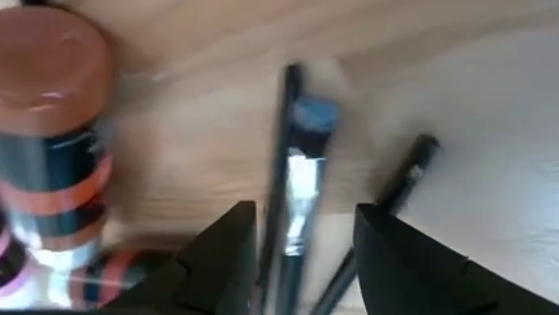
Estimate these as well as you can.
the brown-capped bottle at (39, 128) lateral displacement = left by 0.061 meters
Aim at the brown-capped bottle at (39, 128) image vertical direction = up
